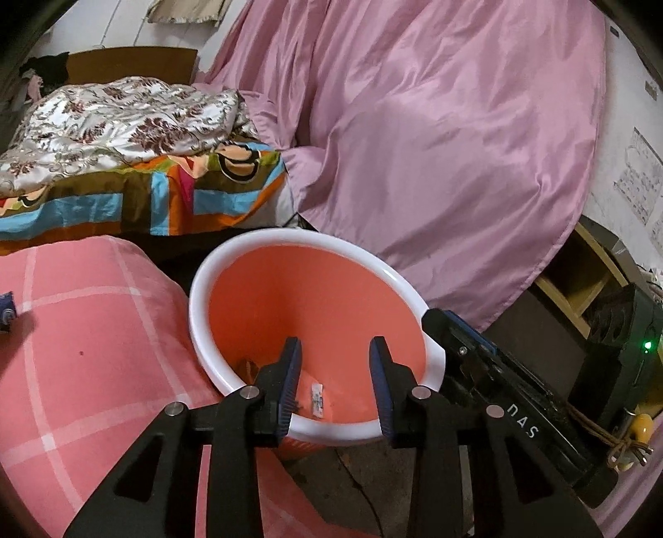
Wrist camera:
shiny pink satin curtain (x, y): column 435, row 124
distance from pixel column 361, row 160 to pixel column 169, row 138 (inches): 22
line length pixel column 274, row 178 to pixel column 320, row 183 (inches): 5
